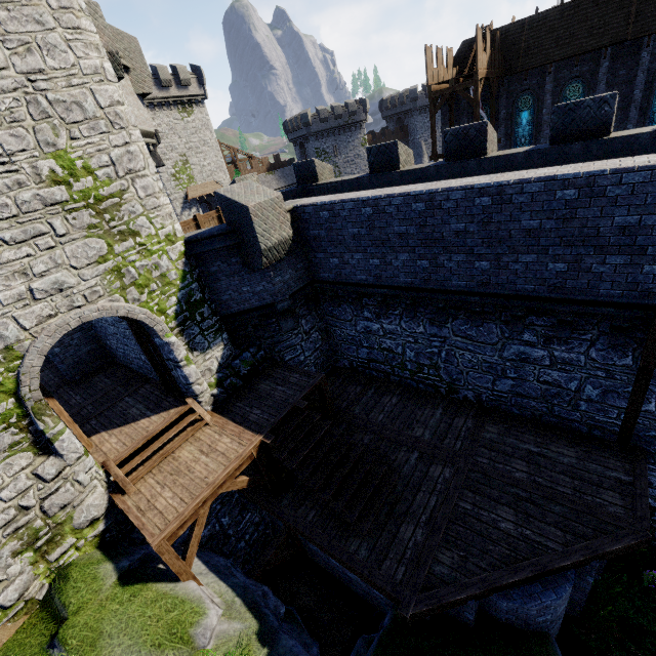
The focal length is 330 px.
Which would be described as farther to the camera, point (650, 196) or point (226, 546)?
point (226, 546)

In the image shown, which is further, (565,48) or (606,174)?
(565,48)

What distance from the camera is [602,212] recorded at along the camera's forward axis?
618cm

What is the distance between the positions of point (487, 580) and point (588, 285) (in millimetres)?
6527

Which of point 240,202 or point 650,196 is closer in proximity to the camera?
point 650,196

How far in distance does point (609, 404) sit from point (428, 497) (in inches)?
204

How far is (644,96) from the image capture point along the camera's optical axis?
21469 millimetres

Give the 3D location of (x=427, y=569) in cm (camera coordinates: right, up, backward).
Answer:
(220, -531, -721)

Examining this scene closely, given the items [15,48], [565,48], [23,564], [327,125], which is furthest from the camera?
[327,125]

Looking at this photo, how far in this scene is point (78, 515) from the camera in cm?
772

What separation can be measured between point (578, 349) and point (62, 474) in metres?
12.7

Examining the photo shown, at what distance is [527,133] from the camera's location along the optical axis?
2592cm

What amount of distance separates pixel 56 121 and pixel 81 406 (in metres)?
9.70

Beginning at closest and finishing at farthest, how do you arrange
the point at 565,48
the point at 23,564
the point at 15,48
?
the point at 15,48
the point at 23,564
the point at 565,48

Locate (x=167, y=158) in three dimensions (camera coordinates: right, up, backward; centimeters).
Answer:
(-1904, 2014, -3894)

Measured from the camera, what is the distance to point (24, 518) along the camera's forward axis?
6.97 metres

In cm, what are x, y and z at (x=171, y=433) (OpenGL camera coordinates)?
(-446, -300, -935)

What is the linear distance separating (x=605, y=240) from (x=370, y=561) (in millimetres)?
8452

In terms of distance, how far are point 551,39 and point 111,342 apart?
33425 mm

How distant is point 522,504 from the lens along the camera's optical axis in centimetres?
797

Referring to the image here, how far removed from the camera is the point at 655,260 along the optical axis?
6090mm

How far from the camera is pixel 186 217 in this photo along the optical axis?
41.7 m

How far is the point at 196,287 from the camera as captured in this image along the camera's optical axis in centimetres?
975
